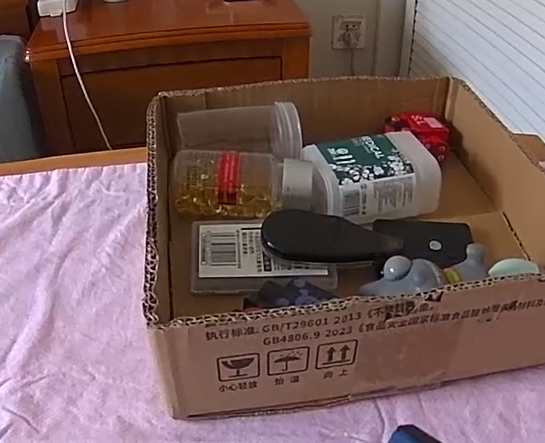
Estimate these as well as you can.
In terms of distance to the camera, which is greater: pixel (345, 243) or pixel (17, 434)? Pixel (345, 243)
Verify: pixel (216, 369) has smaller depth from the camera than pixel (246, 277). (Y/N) Y
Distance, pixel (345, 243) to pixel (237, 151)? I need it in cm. 12.6 cm
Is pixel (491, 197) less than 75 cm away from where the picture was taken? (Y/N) Y
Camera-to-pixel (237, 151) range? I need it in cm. 44.3 cm
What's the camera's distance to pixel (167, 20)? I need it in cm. 98.2 cm
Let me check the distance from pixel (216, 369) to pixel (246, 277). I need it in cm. 8.4 cm
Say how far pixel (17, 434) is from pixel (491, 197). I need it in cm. 37.1 cm
